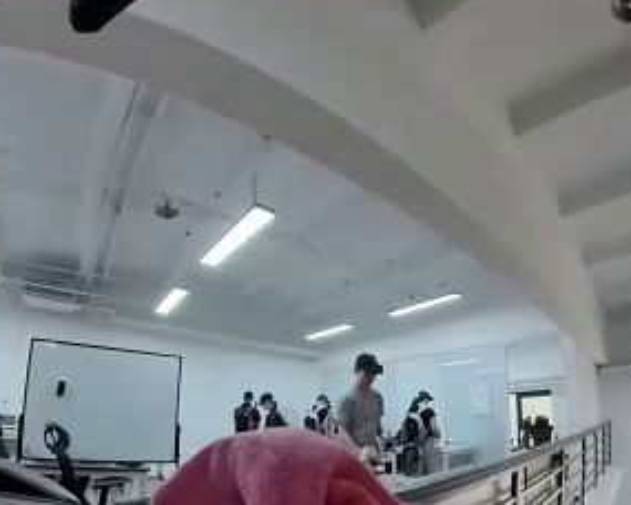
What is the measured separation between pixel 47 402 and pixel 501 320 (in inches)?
236.65

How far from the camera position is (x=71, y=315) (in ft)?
15.35

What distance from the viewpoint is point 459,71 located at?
2.56 metres

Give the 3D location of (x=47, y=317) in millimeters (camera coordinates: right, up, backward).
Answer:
(-4350, -811, -4454)

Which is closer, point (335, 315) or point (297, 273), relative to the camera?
point (297, 273)

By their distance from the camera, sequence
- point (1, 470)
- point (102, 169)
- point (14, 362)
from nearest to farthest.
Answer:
point (1, 470) < point (102, 169) < point (14, 362)

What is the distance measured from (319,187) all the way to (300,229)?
86.3 centimetres

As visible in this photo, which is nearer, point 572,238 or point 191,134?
point 191,134

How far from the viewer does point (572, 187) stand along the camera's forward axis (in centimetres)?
370.7

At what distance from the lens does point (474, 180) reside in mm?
1834

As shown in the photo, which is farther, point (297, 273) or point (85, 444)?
point (297, 273)

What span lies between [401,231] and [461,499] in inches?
146.25

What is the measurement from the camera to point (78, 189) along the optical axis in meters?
3.25

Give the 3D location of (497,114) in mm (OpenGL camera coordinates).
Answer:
(1668, 1355, -3017)

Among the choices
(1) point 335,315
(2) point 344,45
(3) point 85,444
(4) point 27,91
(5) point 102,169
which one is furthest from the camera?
(1) point 335,315

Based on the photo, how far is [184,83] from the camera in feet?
3.17

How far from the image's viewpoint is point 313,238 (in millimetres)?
4685

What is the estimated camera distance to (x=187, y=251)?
4.79 metres

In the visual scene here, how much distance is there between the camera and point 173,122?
2.88 meters

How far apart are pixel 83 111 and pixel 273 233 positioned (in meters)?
2.64

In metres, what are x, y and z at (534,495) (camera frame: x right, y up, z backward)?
(1.572, -1.538, -1.673)

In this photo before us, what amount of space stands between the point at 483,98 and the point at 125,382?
3.86 meters

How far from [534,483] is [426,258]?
3.80 m
